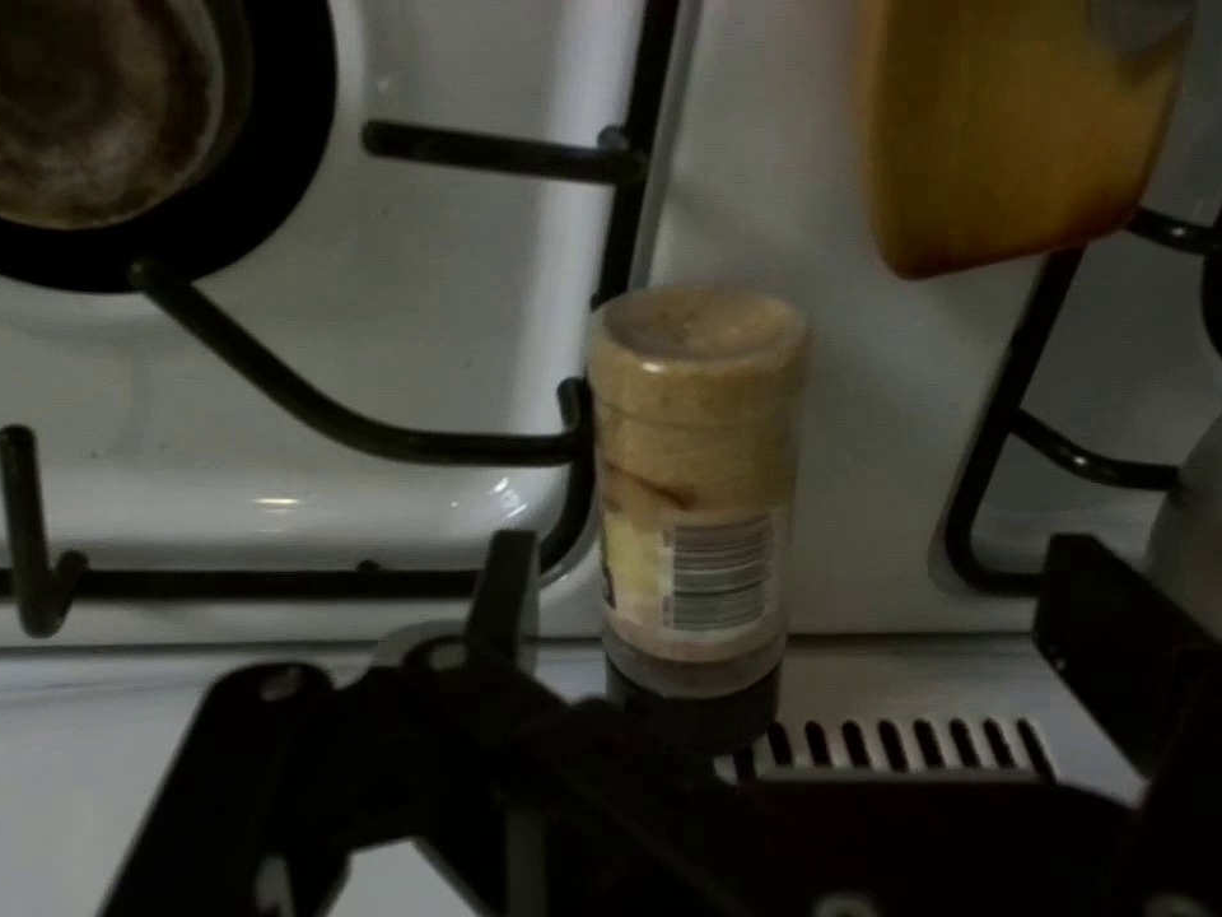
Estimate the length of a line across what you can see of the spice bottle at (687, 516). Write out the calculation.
Real span ~ 4.0 cm
Edges: (597, 510), (791, 525)
Apparent span = sqrt((791 - 597)**2 + (525 - 510)**2) = 195 px
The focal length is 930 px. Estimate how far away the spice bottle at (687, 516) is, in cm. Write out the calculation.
Depth = focal length * real span / apparent span = 930 * 4.0 / 195 = 19.1 cm
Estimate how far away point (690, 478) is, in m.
0.180
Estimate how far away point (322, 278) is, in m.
0.213
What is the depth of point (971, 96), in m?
0.186
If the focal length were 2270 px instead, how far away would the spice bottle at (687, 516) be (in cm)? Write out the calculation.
Depth = focal length * real span / apparent span = 2270 * 4.0 / 195 = 46.6 cm
